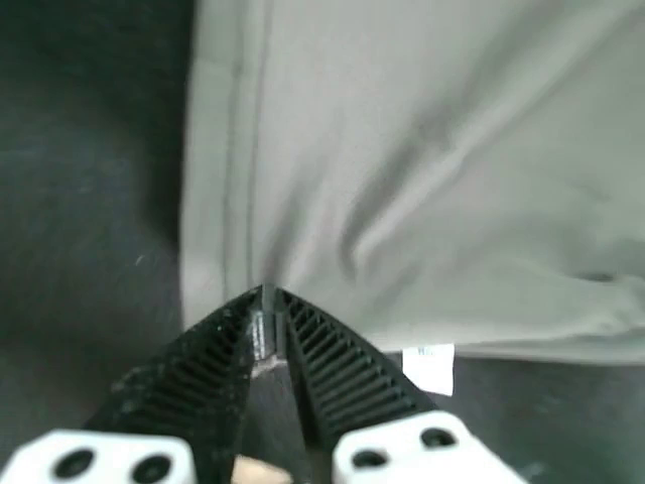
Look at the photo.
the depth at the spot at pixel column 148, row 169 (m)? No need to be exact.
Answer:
0.16 m
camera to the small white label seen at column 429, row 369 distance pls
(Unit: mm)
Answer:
180 mm
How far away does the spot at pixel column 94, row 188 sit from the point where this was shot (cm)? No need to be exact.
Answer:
17 cm
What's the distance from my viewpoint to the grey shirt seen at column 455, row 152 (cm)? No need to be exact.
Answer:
17 cm
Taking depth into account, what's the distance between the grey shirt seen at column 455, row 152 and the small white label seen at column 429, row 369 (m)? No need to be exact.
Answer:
0.08 m
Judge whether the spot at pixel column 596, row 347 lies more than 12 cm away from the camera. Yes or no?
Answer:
yes
